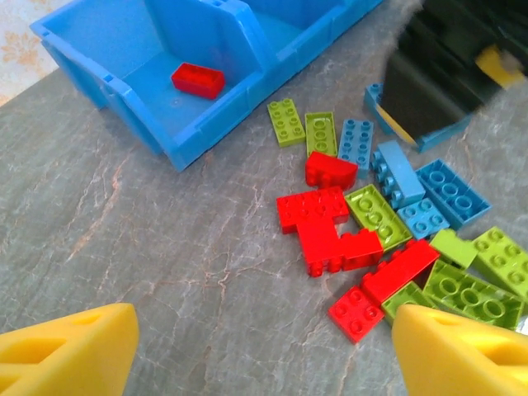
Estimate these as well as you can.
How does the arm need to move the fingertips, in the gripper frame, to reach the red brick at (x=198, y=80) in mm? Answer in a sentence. To land the fingertips on the red brick at (x=198, y=80), translate the gripper 86 mm left, 28 mm up and 369 mm forward.
